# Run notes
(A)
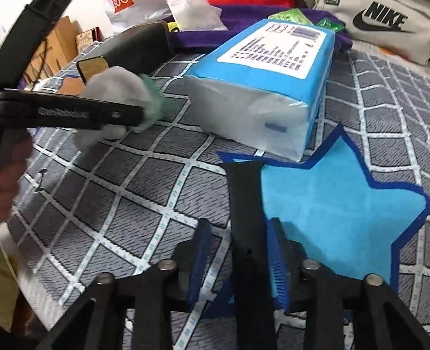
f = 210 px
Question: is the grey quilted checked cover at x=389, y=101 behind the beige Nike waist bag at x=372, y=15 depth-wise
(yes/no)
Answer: No.

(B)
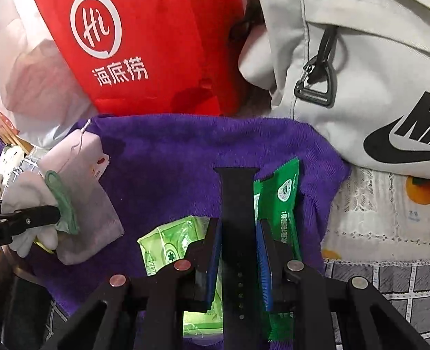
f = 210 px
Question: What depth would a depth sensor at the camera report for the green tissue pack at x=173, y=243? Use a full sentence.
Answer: The green tissue pack at x=173, y=243 appears at a camera distance of 0.126 meters.

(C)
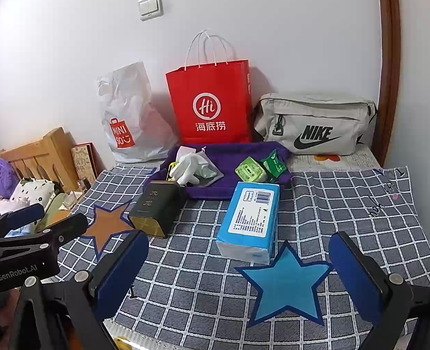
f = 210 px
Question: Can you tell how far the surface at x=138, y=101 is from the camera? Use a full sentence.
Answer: From where the picture was taken, the surface at x=138, y=101 is about 0.570 meters away.

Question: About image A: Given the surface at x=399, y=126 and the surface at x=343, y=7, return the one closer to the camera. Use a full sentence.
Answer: Between the surface at x=399, y=126 and the surface at x=343, y=7, the one more in the foreground is the surface at x=399, y=126.

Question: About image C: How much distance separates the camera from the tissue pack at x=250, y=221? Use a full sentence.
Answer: The tissue pack at x=250, y=221 has a depth from the camera of 0.359 meters.

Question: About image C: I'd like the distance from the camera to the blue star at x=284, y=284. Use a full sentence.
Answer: The z-distance from the camera to the blue star at x=284, y=284 is 0.300 meters.

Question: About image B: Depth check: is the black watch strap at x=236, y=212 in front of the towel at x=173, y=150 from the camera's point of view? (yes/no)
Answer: Yes.

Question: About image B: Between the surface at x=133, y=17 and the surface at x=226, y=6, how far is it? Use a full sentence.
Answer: Between the surface at x=226, y=6 and the surface at x=133, y=17, the distance is 0.089 meters.

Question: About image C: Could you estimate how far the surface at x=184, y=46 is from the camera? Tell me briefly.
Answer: The surface at x=184, y=46 sits 0.616 meters from the camera.

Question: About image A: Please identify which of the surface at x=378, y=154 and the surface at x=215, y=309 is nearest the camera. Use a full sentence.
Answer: When the surface at x=378, y=154 and the surface at x=215, y=309 are compared by distance to the camera, the closer is the surface at x=215, y=309.

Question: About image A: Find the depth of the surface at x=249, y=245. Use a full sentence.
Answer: Relative to the camera, the surface at x=249, y=245 sits at a depth of 0.115 meters.

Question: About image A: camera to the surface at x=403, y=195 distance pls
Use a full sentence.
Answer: Along the camera's viewing axis, the surface at x=403, y=195 is 0.103 meters out.

